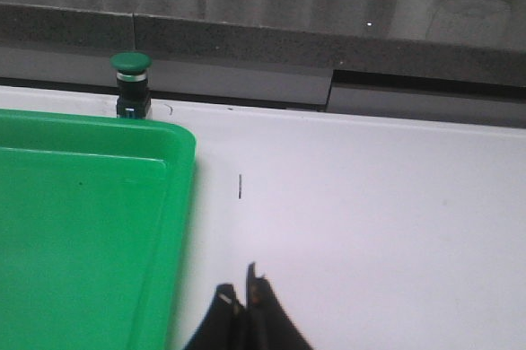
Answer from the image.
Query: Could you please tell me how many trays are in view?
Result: Just one
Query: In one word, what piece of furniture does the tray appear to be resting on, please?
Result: Table
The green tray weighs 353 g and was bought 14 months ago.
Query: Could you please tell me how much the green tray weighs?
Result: The green tray weighs 353 g.
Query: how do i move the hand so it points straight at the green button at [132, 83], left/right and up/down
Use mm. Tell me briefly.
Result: Jog 102 mm left and 24 mm up.
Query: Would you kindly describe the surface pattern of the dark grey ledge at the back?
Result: It has a fine, speckled, stone-like pattern.
